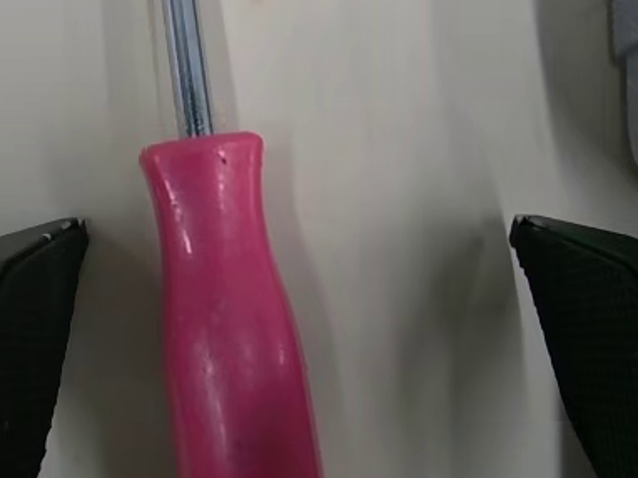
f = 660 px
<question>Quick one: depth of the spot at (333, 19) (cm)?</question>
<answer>10.9 centimetres</answer>
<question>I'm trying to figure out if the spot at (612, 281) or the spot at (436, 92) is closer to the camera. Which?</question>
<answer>the spot at (612, 281)</answer>
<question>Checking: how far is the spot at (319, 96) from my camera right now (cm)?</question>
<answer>10.9 centimetres</answer>
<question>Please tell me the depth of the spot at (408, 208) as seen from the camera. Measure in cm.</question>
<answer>11.1 centimetres</answer>
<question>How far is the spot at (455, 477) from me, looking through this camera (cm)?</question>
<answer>11.1 centimetres</answer>
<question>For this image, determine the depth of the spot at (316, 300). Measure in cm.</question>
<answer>10.8 centimetres</answer>
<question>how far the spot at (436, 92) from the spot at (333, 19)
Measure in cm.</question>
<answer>2.2 centimetres</answer>
